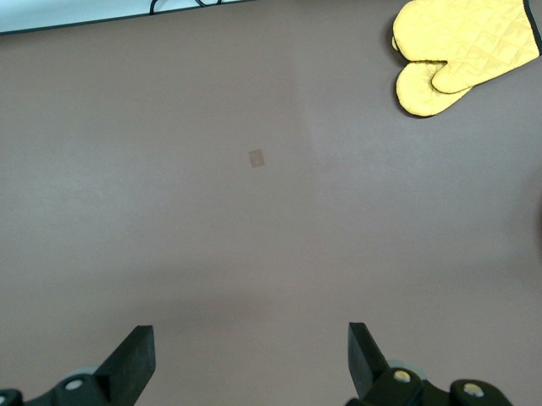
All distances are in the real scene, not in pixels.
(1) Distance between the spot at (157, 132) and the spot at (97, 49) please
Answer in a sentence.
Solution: The spot at (157, 132) and the spot at (97, 49) sit about 18.7 cm from each other.
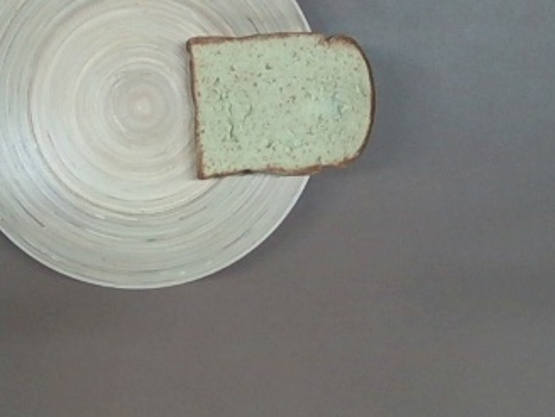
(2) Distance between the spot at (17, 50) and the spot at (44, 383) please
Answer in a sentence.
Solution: The spot at (17, 50) and the spot at (44, 383) sit about 30.1 cm from each other.
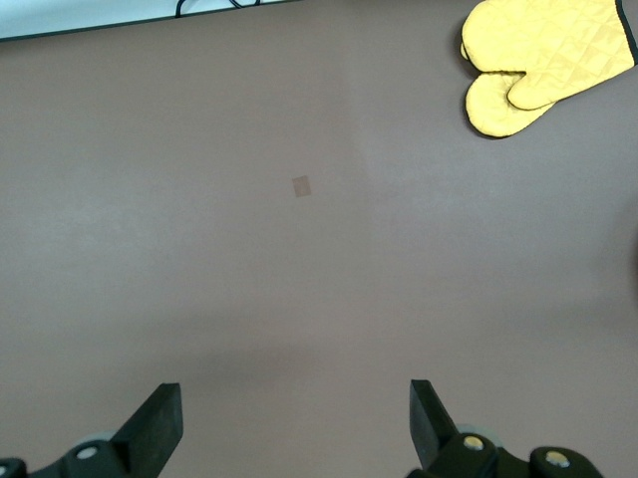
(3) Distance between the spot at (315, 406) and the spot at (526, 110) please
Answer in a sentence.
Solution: The spot at (315, 406) and the spot at (526, 110) sit about 54.0 cm from each other.
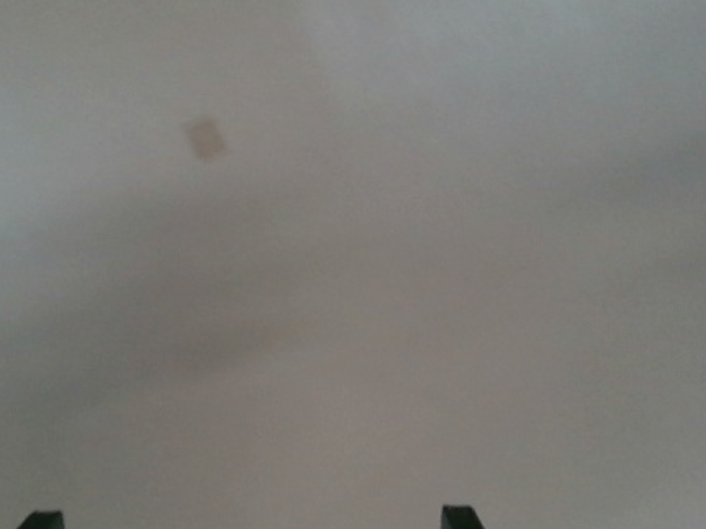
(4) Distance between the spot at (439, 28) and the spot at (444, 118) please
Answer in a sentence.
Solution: The spot at (439, 28) and the spot at (444, 118) sit about 6.4 cm from each other.
